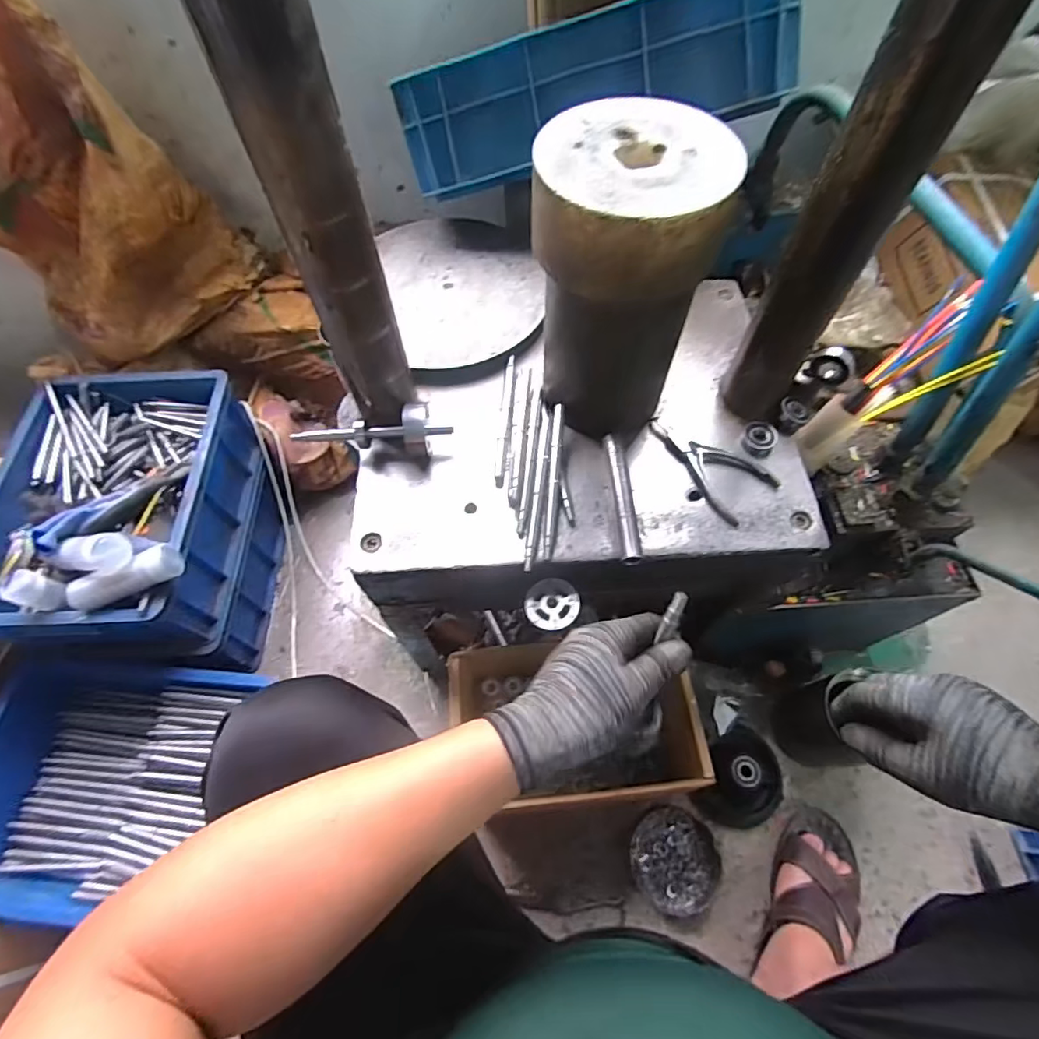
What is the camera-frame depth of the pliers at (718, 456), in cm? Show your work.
Edge pixels: (649, 423), (777, 489)
Physical size parallel to the image plane ≈ 14.8 cm
Apparent size = sqrt((777 - 649)^2 + (489 - 423)^2) = 144 px
Focal length ≈ 530 px
Distance = focal length * physical size / apparent size = 530 * 14.8 / 144 = 54.5 cm
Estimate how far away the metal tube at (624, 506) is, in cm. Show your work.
Edge pixels: (612, 435), (633, 562)
Physical size parallel to the image plane ≈ 12.5 cm
Apparent size = sqrt((633 - 612)^2 + (562 - 435)^2) = 129 px
Distance = focal length * physical size / apparent size = 530 * 12.5 / 129 = 51.4 cm
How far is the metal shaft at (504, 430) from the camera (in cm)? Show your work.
Edge pixels: (512, 355), (500, 488)
Physical size parallel to the image plane ≈ 14.4 cm
Apparent size = sqrt((512 - 500)^2 + (488 - 355)^2) = 134 px
Distance = focal length * physical size / apparent size = 530 * 14.4 / 134 = 57.0 cm
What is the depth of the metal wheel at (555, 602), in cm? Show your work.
Edge pixels: (523, 606), (581, 606)
Physical size parallel to the image plane ≈ 5.7 cm
Apparent size = 581 - 523 = 58 px
Distance = focal length * physical size / apparent size = 530 * 5.7 / 58 = 52.1 cm
